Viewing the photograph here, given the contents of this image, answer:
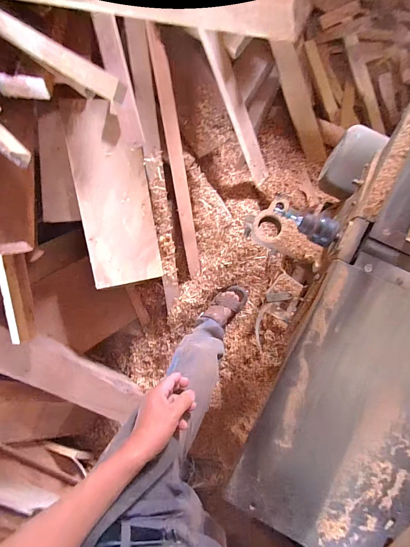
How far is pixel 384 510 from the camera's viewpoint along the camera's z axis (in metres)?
0.466

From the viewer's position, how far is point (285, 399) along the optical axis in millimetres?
490

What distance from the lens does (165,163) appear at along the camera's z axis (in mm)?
927

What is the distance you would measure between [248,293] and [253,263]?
111 millimetres

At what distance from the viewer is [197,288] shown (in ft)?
3.453

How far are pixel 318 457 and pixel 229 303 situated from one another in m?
0.613

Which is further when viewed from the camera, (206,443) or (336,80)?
(336,80)

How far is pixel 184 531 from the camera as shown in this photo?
449 millimetres

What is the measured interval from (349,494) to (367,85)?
1.399 m

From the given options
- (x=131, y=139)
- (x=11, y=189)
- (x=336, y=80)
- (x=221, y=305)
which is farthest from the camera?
(x=336, y=80)

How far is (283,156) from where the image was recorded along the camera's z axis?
3.643 feet

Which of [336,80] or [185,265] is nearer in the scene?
[185,265]

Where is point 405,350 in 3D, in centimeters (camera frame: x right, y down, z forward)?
(33.8, 13.0, 47.9)

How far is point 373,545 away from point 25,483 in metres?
1.131

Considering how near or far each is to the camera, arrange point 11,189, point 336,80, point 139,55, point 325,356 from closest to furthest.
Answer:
point 325,356 → point 11,189 → point 139,55 → point 336,80

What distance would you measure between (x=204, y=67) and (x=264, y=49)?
302mm

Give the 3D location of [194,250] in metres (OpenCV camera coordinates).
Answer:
(-0.037, -0.083, 1.031)

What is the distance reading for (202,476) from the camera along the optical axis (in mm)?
1081

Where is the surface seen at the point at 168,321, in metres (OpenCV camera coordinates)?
(-0.138, 0.181, 1.066)

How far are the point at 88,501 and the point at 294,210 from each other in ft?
3.149

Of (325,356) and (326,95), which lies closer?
(325,356)

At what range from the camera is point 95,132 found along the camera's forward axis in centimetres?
82.4

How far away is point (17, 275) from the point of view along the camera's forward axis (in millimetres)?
760
